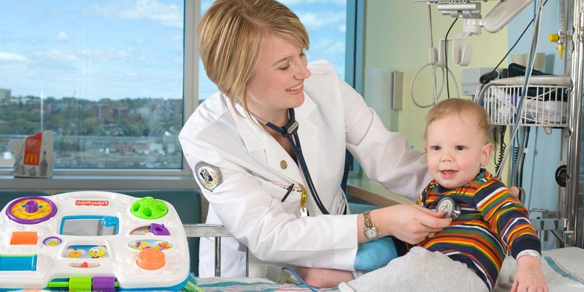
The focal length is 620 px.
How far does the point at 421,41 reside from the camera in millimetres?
3074

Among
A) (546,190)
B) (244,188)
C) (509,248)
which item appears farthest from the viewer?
(546,190)

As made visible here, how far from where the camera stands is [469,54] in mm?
2051

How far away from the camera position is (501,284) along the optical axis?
1.27m

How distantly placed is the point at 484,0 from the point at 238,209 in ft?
2.83

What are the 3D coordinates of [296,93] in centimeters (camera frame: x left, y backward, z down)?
(-1, -147, -13)

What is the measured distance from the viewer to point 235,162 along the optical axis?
1.50m

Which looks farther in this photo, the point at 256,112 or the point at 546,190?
the point at 546,190

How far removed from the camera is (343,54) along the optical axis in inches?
166

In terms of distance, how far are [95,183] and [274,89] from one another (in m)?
2.59

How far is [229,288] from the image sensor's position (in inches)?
48.3

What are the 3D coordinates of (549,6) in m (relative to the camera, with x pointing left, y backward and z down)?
(-0.82, -1.97, -0.44)

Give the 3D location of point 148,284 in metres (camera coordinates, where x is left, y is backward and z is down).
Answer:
(0.22, -0.97, 0.22)

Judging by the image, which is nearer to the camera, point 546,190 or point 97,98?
point 546,190

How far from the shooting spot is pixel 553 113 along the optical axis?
1.65 meters

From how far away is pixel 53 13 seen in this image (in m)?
3.93

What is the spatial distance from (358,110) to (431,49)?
0.70 metres

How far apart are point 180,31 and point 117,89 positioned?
561mm

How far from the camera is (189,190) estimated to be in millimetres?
3578

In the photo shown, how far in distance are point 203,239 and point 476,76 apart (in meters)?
1.11

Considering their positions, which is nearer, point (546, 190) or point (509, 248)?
point (509, 248)

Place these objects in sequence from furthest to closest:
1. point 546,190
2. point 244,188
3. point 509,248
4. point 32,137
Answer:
point 32,137 > point 546,190 > point 244,188 > point 509,248

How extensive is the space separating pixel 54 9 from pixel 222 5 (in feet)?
9.29
